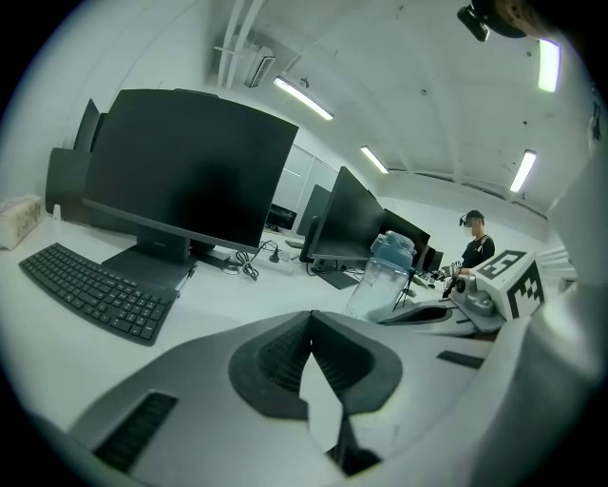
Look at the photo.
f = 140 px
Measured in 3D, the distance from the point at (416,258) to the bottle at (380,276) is 1.157 m.
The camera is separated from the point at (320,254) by 0.502 m.
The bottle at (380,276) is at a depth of 0.220 m.
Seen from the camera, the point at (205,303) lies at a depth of 0.253 m.
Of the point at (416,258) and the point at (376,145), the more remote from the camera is the point at (376,145).
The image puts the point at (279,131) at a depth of 0.276 m.
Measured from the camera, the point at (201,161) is 0.236 m away.
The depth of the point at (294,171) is 2.837 m.
